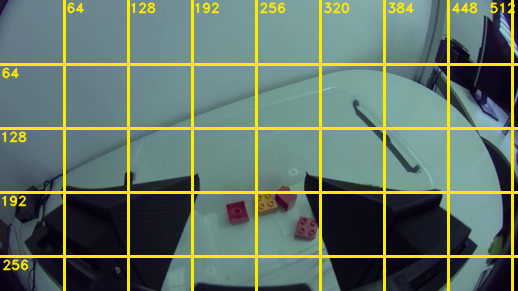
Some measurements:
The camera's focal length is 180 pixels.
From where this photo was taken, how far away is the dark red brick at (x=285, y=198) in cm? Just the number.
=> 27.4
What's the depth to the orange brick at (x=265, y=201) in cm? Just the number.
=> 28.3
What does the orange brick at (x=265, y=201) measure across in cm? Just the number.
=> 3.3
